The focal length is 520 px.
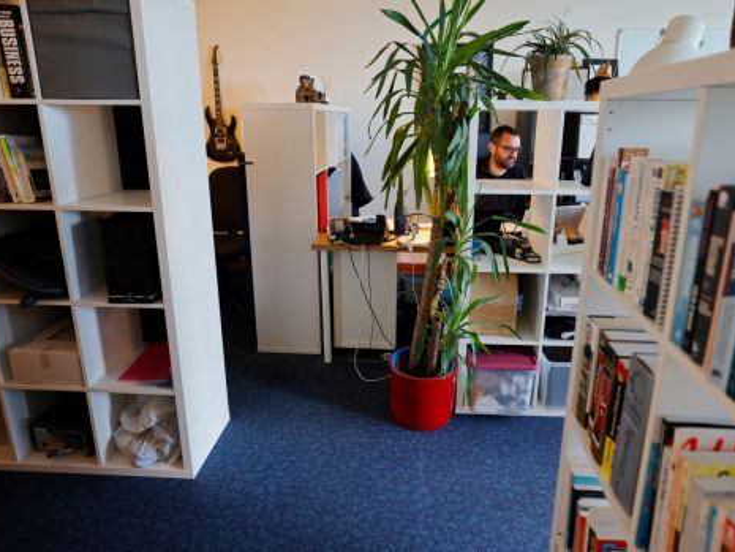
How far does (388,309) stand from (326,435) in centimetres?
90

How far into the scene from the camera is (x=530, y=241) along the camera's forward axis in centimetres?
262

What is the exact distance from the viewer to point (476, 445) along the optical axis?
7.77 ft

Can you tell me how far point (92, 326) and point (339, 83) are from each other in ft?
9.95

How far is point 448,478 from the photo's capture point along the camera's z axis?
2.15 m

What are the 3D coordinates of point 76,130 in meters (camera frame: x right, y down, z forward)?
(-1.05, -0.53, 1.94)

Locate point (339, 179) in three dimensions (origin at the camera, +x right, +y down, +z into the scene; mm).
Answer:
(-199, -691, 3734)

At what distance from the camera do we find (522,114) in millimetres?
3970

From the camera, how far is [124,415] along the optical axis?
2213mm

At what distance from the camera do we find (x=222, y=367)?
2.50 metres

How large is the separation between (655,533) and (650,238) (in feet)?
1.61

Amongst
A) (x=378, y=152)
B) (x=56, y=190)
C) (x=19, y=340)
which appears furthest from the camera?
(x=378, y=152)

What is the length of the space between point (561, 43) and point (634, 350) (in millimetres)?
1691

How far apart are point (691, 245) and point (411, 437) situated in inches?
74.8

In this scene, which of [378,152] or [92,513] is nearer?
[92,513]

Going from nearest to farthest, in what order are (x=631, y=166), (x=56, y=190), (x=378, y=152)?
1. (x=631, y=166)
2. (x=56, y=190)
3. (x=378, y=152)

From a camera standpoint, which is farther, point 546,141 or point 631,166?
point 546,141

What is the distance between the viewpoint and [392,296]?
306 cm

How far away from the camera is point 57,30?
1.71 meters

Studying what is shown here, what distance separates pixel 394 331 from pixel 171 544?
5.45 feet

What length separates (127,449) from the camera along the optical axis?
2.21m

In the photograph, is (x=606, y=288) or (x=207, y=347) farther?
(x=207, y=347)

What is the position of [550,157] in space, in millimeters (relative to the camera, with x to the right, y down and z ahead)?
(839, -542, 2331)
